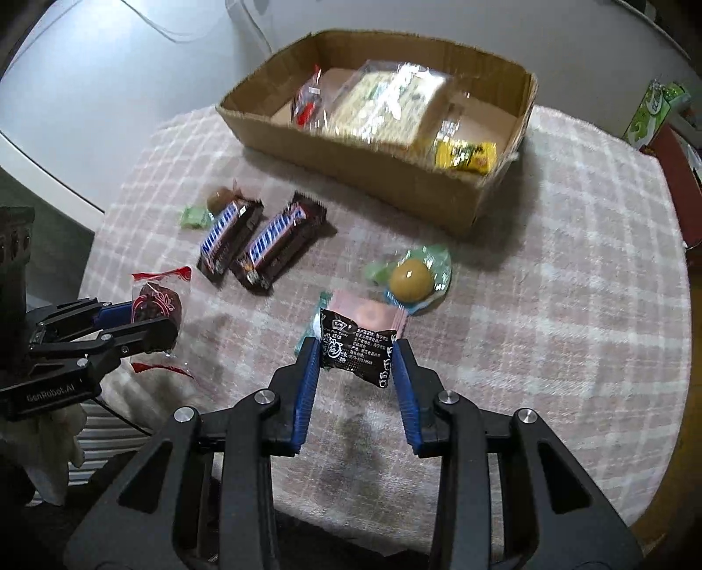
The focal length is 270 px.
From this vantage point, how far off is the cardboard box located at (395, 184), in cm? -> Approximately 16.1 centimeters.
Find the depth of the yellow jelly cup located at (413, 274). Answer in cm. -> Somewhere near 16.0 centimeters.
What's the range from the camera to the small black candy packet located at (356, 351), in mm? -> The camera is 118 millimeters from the small black candy packet located at (356, 351).
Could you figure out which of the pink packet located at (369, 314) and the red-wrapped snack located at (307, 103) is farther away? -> The red-wrapped snack is the more distant one.
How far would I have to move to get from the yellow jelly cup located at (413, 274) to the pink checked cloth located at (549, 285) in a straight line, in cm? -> It comes to 10.0 centimeters.
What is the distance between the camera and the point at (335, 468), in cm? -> It's about 14.2 centimeters away.
